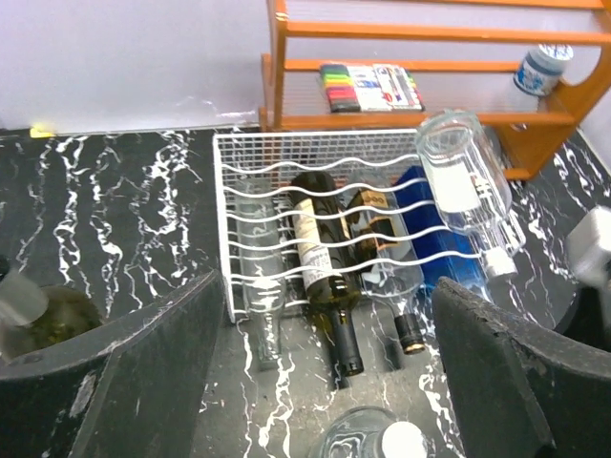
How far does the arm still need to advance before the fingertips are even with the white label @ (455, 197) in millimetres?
310mm.
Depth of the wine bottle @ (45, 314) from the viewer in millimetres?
310mm.
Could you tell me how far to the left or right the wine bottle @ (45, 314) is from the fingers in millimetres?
Left: 215mm.
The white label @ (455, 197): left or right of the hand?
Right.
